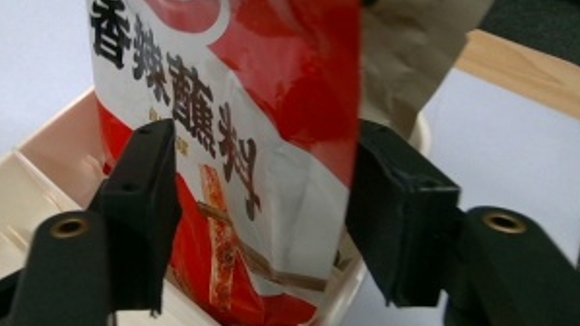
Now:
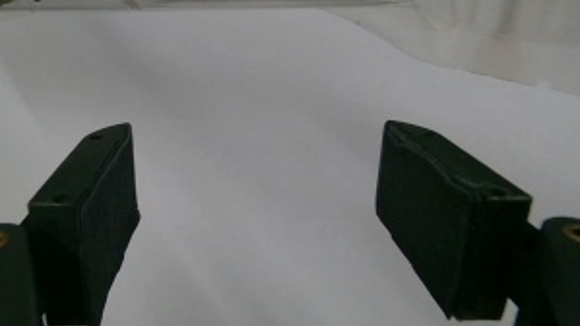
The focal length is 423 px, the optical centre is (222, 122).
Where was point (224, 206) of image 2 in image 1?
out of view
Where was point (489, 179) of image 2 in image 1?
on the gripper
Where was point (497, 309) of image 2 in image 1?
on the gripper
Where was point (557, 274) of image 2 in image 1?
on the gripper
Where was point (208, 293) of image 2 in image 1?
out of view
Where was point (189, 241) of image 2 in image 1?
out of view
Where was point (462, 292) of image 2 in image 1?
on the gripper
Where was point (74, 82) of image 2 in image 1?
out of view
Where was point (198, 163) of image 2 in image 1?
out of view
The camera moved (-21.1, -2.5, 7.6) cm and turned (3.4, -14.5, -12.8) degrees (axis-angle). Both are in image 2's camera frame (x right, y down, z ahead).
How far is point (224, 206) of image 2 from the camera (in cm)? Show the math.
In image 1: out of view, so can't triangulate
Depth by eye ~ 20.1 cm
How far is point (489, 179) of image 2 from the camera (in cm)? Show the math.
In image 1: it moves with the camera, so can't triangulate
Depth by eye ~ 7.2 cm
